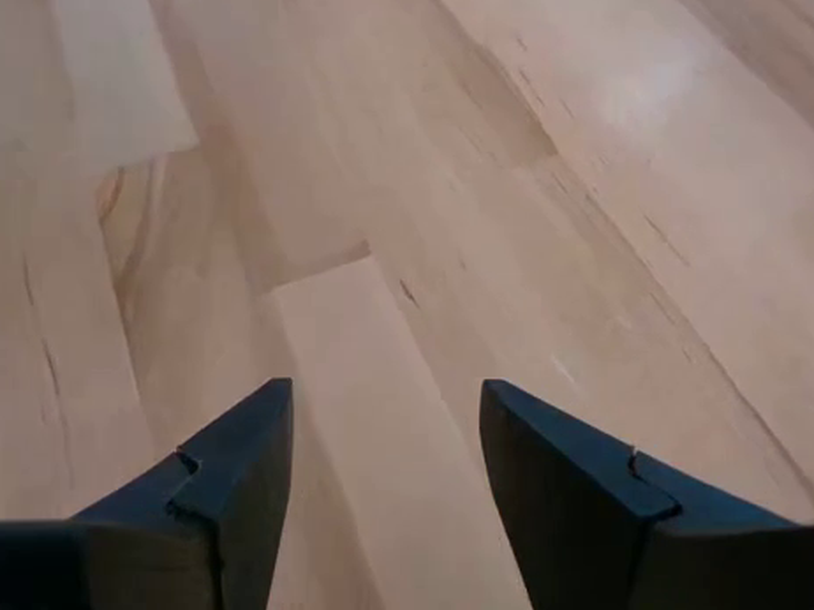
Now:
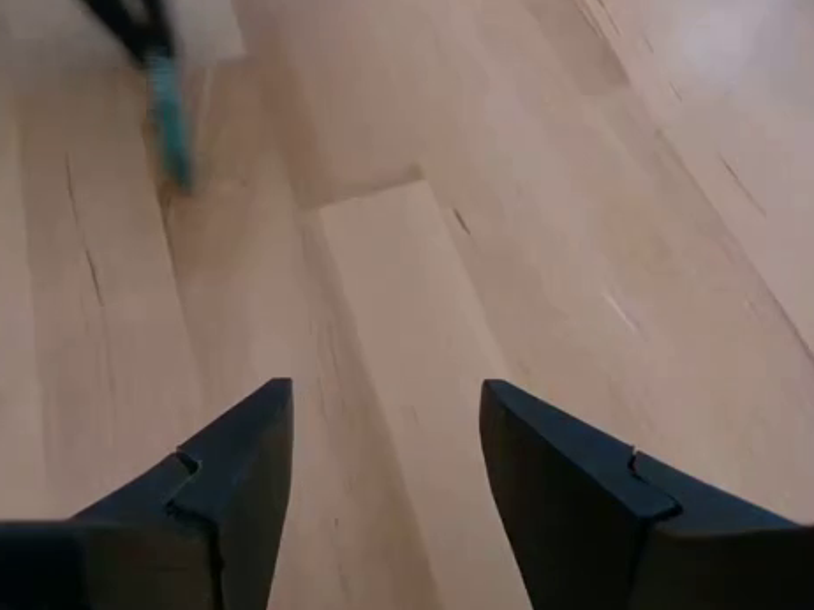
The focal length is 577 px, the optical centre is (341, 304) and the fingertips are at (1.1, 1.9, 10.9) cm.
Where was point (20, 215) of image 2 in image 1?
out of view
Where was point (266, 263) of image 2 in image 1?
[224, 348]
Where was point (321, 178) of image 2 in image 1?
[274, 261]
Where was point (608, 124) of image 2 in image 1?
[541, 191]
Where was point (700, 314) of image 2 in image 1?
[639, 368]
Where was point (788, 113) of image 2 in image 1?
[706, 174]
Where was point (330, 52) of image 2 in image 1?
[277, 138]
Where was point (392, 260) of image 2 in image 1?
[345, 336]
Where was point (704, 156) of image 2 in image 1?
[632, 217]
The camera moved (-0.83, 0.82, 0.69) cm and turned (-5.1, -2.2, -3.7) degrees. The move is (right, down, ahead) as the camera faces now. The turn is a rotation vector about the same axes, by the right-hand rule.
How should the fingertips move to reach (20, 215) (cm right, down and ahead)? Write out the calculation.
In image 1: out of view, so can't triangulate
Depth ≈ 19.7 cm
Right of the camera = (x − centre x) × depth ÷ focal length = (20 − 341) × 19.7 ÷ 577 = -11.0 cm
Down from the camera = (y − centre y) × depth ÷ focal length = (215 − 304) × 19.7 ÷ 577 = -3.0 cm
From the fingertips = (right, down, depth) − fingertips = (-11.0, -3.0, 19.7) − (1.1, 1.9, 10.9) = (-12.1, -4.9, 8.8) cm
Between the fingers? no
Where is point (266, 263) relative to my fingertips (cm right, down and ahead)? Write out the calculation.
In image 1: (224, 348)
Lens distortion: small
Without the rotation = (224, 348) rotated by (5.1, 2.2, 3.7) degrees = (246, 290)
Shift in y = 290 − 263 = 27 px
Pixels from centre = 290 − 304 = -14 px
Depth = (focal length × move down − pixels from centre × move ahead) ÷ shift = (577 × 0.82 − (-14) × 0.69) ÷ 27 = (473.14 − (-9.66)) ÷ 27 = 482.8 ÷ 27 = 17.9 cm
Right of the camera = (x − centre x) × depth ÷ focal length = (266 − 341) × 17.9 ÷ 577 = -2.3 cm
Down from the camera = (y − centre y) × depth ÷ focal length = (263 − 304) × 17.9 ÷ 577 = -1.3 cm
From the fingertips = (right, down, depth) − fingertips = (-2.3, -1.3, 17.9) − (1.1, 1.9, 10.9) = (-3.4, -3.2, 7.0) cm
Between the fingers? no
